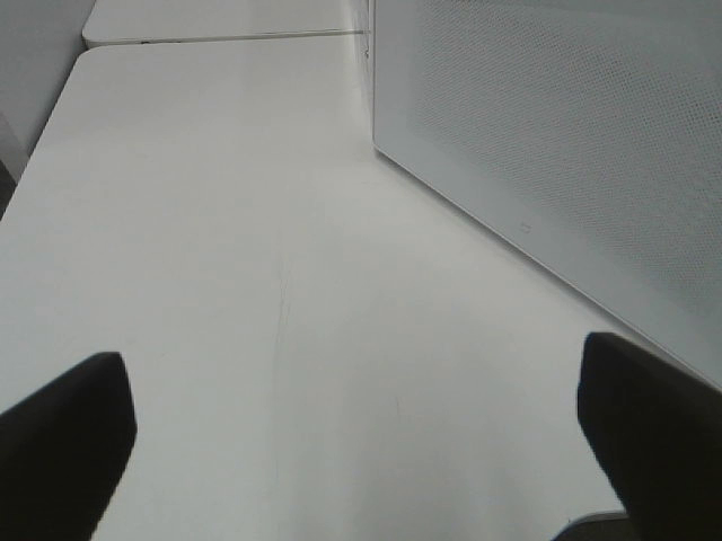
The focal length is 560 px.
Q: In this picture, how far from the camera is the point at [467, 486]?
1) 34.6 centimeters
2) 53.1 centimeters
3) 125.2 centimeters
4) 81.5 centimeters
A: 1
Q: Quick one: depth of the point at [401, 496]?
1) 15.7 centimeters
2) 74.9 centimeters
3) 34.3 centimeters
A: 3
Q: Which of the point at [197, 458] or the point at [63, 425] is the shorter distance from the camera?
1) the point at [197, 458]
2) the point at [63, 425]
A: 2
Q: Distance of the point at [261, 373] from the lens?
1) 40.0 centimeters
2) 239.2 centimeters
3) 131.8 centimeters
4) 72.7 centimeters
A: 1
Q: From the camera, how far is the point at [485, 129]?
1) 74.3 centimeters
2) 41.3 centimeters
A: 2
